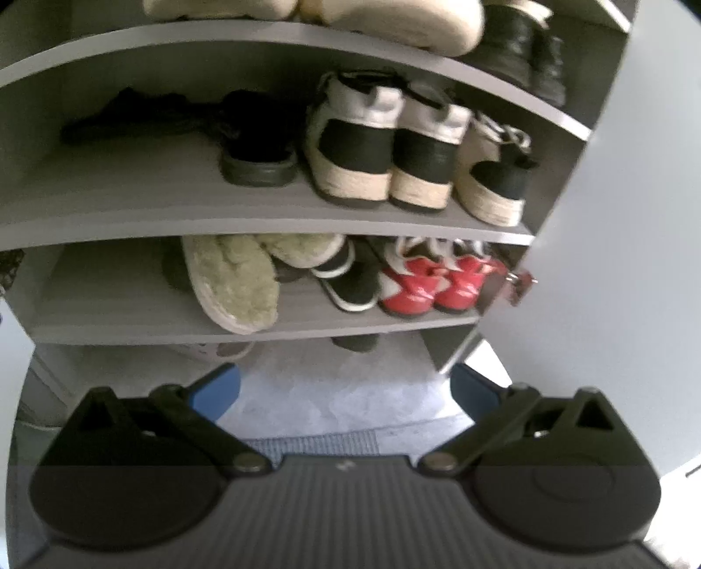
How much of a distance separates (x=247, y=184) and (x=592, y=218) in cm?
43.8

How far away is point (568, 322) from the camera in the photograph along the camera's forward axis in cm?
39.4

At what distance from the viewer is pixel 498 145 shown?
364mm

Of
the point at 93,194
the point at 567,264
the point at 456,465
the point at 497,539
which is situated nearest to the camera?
the point at 497,539

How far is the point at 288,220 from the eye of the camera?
32.6cm

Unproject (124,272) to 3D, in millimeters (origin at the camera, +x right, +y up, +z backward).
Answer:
(-371, 32, -439)

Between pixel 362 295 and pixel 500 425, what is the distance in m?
0.418

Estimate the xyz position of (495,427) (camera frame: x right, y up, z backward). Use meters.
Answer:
(0.036, -0.034, -0.072)

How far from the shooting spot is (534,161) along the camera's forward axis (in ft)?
1.129

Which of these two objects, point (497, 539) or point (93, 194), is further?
point (93, 194)

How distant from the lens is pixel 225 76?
1.445ft

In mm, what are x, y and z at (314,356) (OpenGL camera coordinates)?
(-75, -128, -647)

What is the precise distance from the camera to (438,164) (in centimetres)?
34.5

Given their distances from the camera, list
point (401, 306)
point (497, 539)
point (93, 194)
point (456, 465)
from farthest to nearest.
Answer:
point (401, 306)
point (93, 194)
point (456, 465)
point (497, 539)

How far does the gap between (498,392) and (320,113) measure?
0.360 metres

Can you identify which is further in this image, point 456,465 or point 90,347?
point 90,347

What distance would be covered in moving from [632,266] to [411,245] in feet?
1.075

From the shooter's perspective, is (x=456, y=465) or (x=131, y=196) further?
(x=131, y=196)

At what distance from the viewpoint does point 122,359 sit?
527 millimetres

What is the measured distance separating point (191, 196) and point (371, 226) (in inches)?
8.03

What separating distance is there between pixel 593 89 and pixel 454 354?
55.3 cm

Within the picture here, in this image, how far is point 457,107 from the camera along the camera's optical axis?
11.41 inches

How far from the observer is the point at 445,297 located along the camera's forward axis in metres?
0.523
